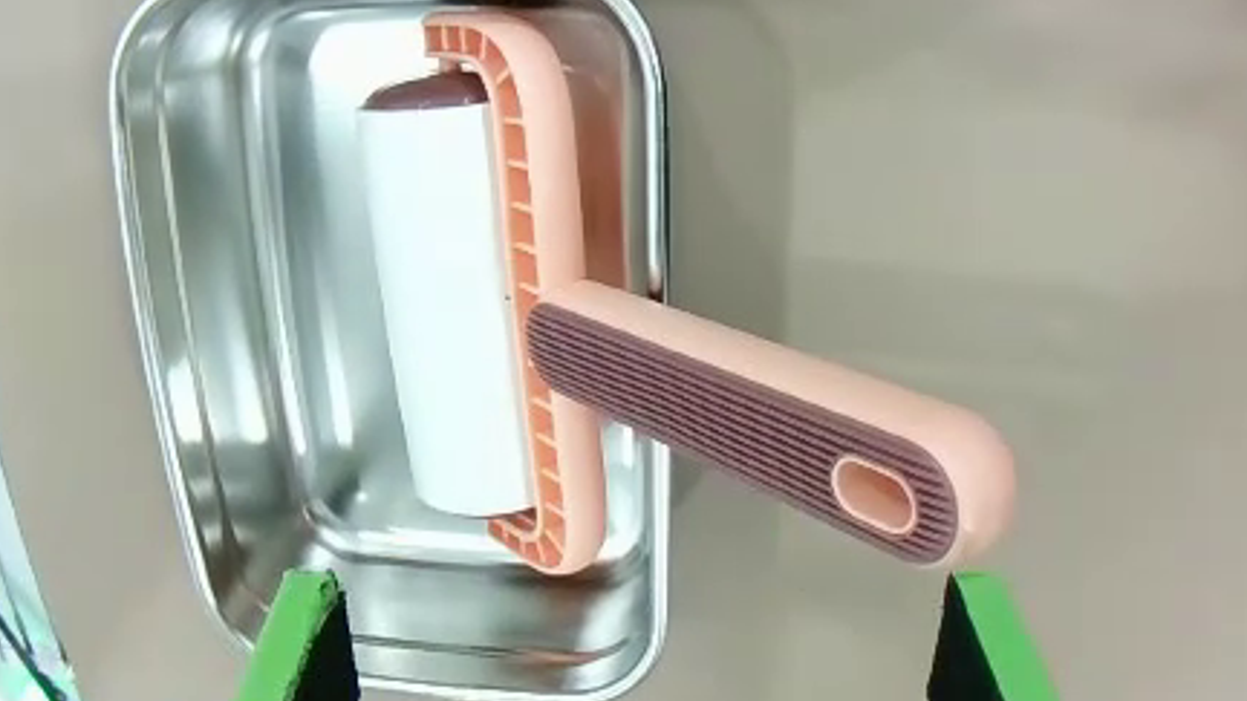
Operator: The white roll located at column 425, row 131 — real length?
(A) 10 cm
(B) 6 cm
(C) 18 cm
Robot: A
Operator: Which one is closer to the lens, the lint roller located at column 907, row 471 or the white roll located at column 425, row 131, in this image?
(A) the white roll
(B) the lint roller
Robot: B
